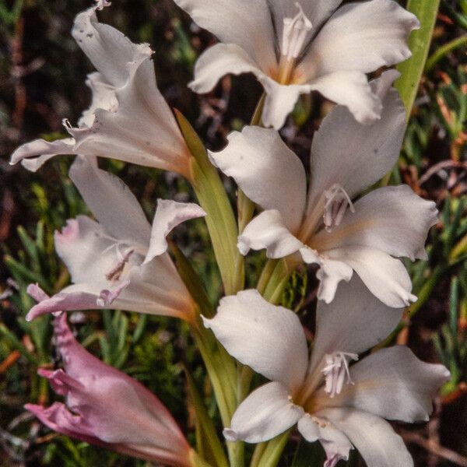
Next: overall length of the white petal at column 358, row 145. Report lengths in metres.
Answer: 0.041 metres
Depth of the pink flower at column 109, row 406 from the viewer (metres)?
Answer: 0.306 metres
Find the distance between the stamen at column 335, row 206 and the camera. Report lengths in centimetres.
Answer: 29.0 centimetres
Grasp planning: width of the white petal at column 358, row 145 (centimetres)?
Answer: 2.1 centimetres
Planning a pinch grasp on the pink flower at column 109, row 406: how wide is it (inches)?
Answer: 0.8 inches
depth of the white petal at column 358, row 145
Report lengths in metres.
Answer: 0.289 metres
